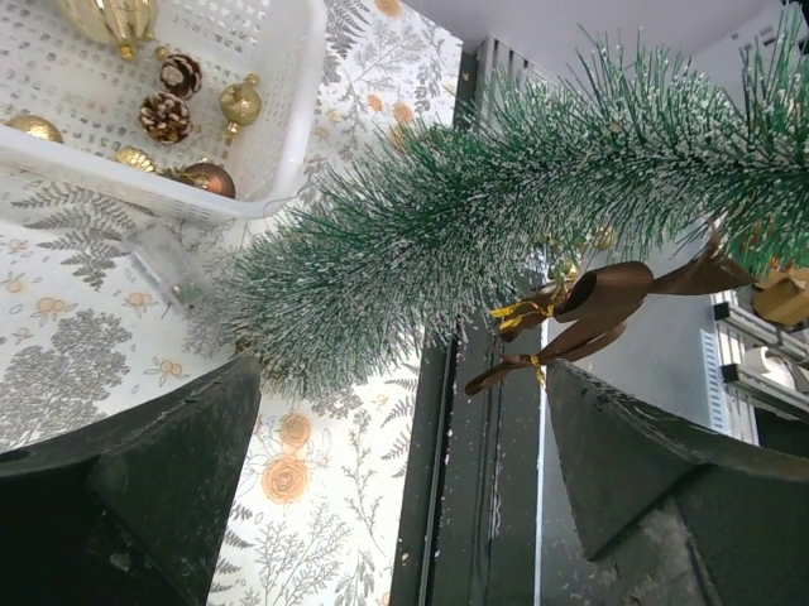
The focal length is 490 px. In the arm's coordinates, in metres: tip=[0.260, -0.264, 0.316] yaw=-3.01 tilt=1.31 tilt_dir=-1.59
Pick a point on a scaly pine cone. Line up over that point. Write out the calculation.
Scaly pine cone: pixel (164, 119)
Going straight down, the gripper lands at: (223, 460)
Offset right in the picture ≈ -0.097 m
Offset up in the picture ≈ 0.270 m
Picture right, in the arm's axes = (cos(yaw), sin(yaw)) = (cos(-3.01), sin(-3.01)) = (-0.991, -0.131)
Picture up, in the arm's axes = (-sin(yaw), cos(yaw)) = (0.131, -0.991)
Move = offset right · picture right + offset up · picture up = -0.097 · (-0.991, -0.131) + 0.270 · (0.131, -0.991) = (0.131, -0.255) m
Target = tip + move = (0.260, -0.264) + (0.131, -0.255) = (0.391, -0.519) m
Distance to move = √(0.131² + (-0.255)²) = 0.287 m
Lined up already (within 0.02 m)? 0.287 ≥ 0.02, so no
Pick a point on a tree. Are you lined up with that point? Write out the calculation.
Tree: pixel (417, 240)
Going straight down, the gripper lands at: (223, 460)
Offset right in the picture ≈ 0.036 m
Offset up in the picture ≈ 0.083 m
Picture right, in the arm's axes = (cos(yaw), sin(yaw)) = (cos(-3.01), sin(-3.01)) = (-0.991, -0.131)
Picture up, in the arm's axes = (-sin(yaw), cos(yaw)) = (0.131, -0.991)
Move = offset right · picture right + offset up · picture up = 0.036 · (-0.991, -0.131) + 0.083 · (0.131, -0.991) = (-0.025, -0.087) m
Target = tip + move = (0.260, -0.264) + (-0.025, -0.087) = (0.235, -0.351) m
Distance to move = √((-0.025)² + (-0.087)²) = 0.091 m
Lined up (within 0.02 m)? 0.091 ≥ 0.02, so no
